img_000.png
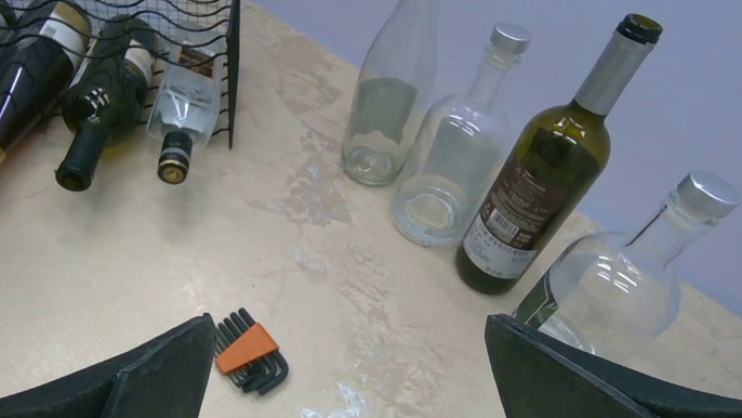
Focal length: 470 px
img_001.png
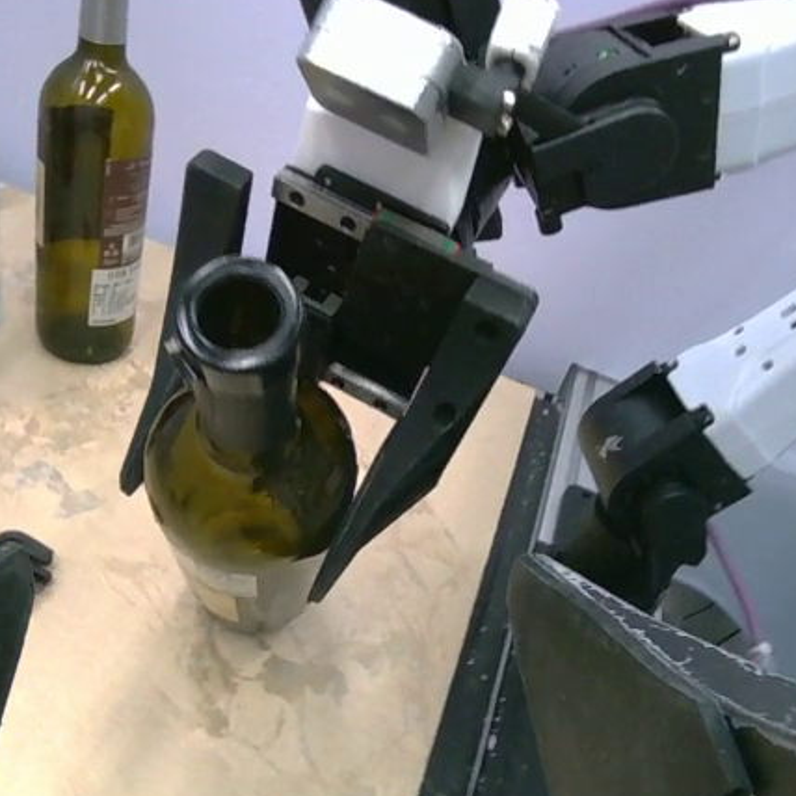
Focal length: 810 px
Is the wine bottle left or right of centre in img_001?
left
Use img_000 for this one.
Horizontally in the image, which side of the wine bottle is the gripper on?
left
